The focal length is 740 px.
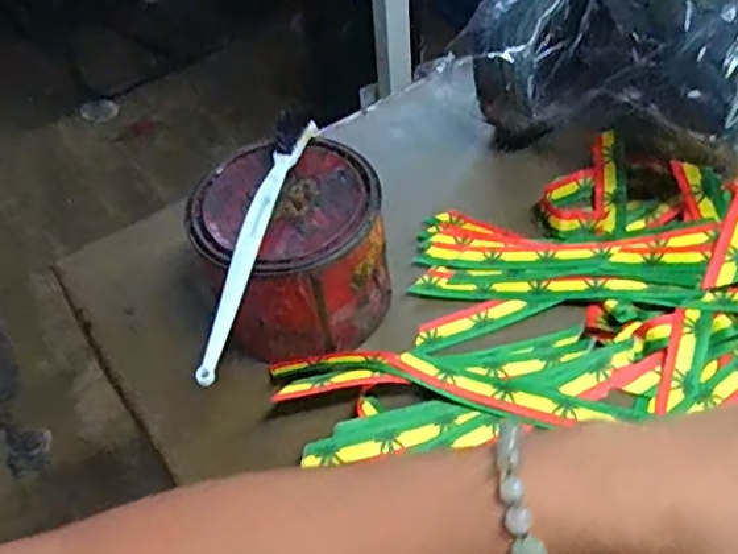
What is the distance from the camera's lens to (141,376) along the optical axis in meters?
0.44

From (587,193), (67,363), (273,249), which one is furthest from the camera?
(67,363)

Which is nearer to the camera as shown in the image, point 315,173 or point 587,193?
point 315,173

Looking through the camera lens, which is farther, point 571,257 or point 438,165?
point 438,165

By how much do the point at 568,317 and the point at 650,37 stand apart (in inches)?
6.95

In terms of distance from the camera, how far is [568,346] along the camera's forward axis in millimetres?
423

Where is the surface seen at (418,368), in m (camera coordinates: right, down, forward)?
(0.027, 0.050, 0.405)

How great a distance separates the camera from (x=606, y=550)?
0.23 meters

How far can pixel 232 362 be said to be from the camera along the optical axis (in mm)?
434

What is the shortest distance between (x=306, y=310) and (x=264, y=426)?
69 mm

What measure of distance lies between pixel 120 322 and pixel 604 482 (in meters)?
0.34

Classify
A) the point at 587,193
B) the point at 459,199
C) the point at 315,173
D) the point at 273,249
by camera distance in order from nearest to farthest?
the point at 273,249
the point at 315,173
the point at 587,193
the point at 459,199

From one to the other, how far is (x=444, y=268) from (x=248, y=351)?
0.13 m

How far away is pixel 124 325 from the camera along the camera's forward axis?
0.47 metres

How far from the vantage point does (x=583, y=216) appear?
1.562 ft

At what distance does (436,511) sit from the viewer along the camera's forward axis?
24.8cm

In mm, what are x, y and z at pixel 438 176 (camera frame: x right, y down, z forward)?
(51, -75, 549)

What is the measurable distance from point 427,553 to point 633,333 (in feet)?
0.73

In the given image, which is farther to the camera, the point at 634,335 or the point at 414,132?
the point at 414,132

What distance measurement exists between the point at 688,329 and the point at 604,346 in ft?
0.15

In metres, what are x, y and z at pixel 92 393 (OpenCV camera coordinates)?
(-0.513, 0.217, 1.378)

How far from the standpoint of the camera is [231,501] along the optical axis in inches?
10.71

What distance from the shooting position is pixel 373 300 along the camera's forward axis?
1.405ft
